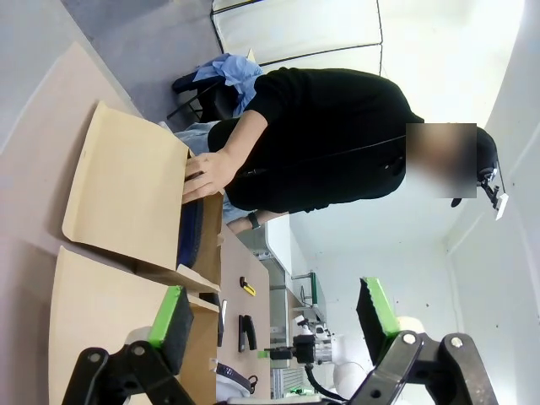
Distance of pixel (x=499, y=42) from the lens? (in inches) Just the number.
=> 79.6
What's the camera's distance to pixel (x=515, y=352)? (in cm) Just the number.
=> 167.3
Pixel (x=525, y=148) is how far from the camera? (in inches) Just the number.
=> 72.3
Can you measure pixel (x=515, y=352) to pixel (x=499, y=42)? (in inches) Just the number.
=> 109.4
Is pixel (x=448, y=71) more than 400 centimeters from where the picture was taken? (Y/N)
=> N
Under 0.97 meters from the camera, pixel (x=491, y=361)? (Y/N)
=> N
